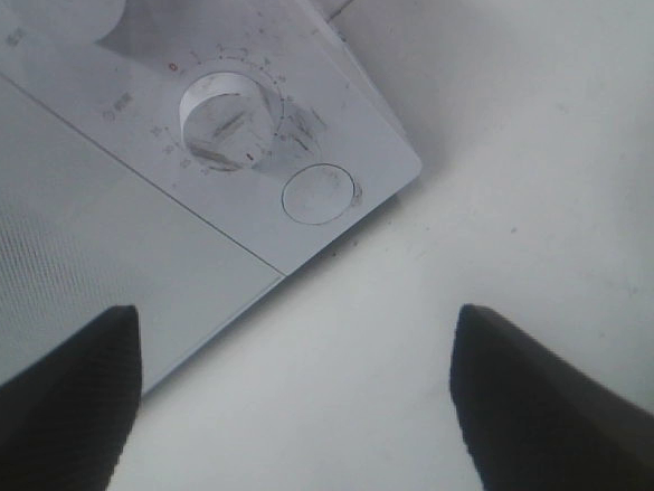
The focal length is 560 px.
Distance the end effector must still advance to come level with the round button @ column 319, row 194? (in centimetres) 14.6cm or so.
Before grasping the round button @ column 319, row 194, should you move the gripper right? yes
